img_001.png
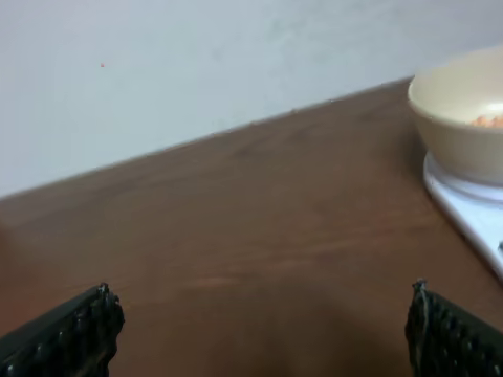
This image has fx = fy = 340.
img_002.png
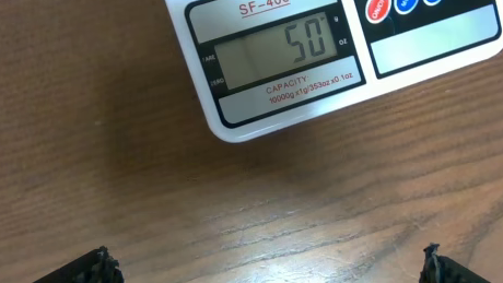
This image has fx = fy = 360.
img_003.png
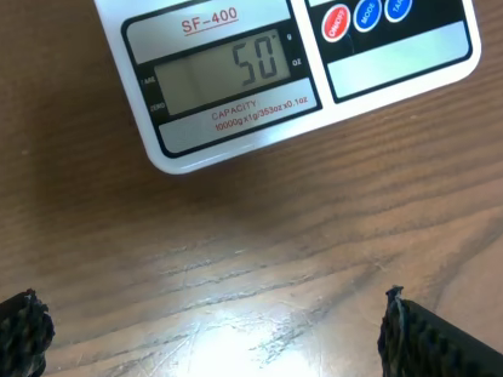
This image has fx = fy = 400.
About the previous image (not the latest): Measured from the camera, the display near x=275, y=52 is 153 millimeters away.
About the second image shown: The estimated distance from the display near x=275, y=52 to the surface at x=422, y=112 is 82 millimeters.
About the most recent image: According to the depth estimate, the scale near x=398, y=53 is 169 millimeters from the camera.
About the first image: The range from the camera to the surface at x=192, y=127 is 596 millimeters.
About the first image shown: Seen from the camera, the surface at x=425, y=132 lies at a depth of 271 millimeters.
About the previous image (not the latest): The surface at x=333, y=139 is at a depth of 171 millimeters.
